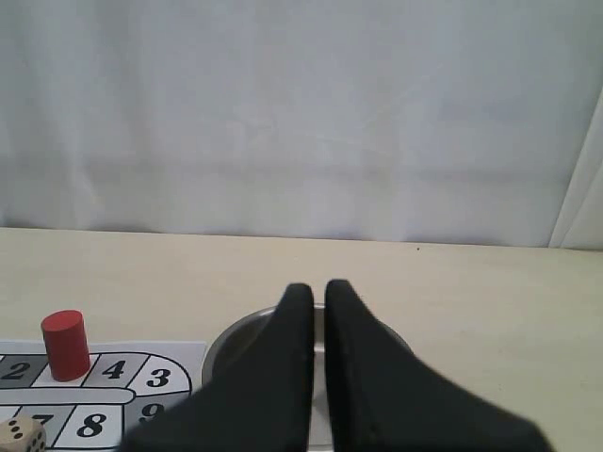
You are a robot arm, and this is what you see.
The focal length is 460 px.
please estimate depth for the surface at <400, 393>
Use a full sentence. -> From the look of it, the surface at <400, 393> is 6.5 cm from the camera.
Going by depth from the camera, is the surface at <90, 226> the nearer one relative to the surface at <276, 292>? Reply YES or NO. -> NO
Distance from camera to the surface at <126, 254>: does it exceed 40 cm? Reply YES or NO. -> YES
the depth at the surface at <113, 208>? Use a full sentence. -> From the lens, the surface at <113, 208> is about 73.8 cm away.
